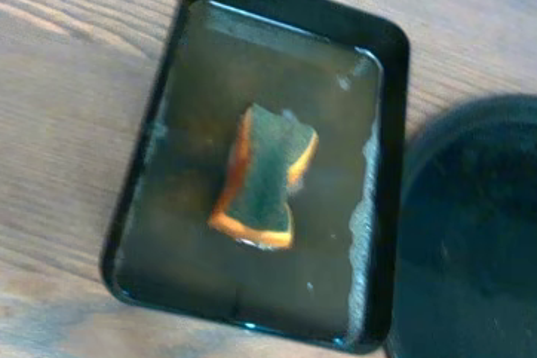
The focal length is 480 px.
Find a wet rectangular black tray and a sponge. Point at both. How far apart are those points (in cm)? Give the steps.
Wet rectangular black tray: pixel (276, 48), depth ≈ 39.8 cm
Sponge: pixel (276, 143), depth ≈ 33.7 cm
Gap across the image ≈ 8.8 cm
Depth gap = 39.8 - 33.7 = 6.1 cm
Straight-line distance = √(gap across the image² + depth gap²) = √(8.8² + 6.1²) = 10.7 cm
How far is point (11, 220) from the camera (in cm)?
31.1
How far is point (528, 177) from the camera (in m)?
0.419
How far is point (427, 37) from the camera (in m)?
0.449
